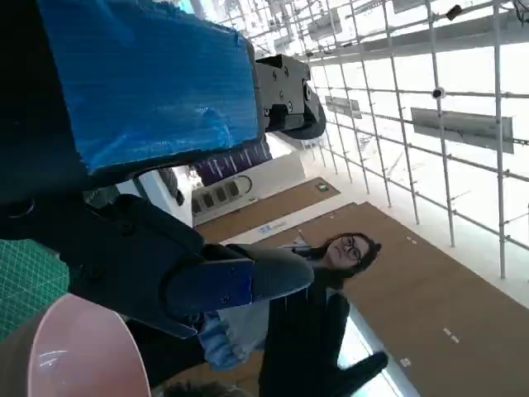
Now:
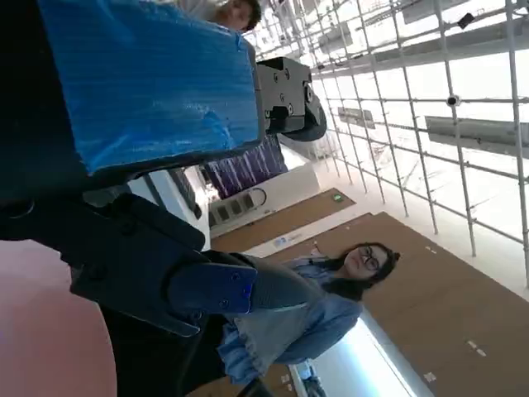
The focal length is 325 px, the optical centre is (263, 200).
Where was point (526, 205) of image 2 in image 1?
[504, 198]
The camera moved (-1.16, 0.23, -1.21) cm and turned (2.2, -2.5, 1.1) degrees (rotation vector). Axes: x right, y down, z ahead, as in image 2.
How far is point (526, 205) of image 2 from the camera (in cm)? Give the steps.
Match in image 1: (504, 198)
Lens distortion: small
Without the rotation = (504, 198) rotated by (-2.2, 2.5, -1.1) degrees = (527, 206)
Disparity in x = 527 − 526 = 1 px, too small to triangulate
Estimated depth ≈ 273.2 cm
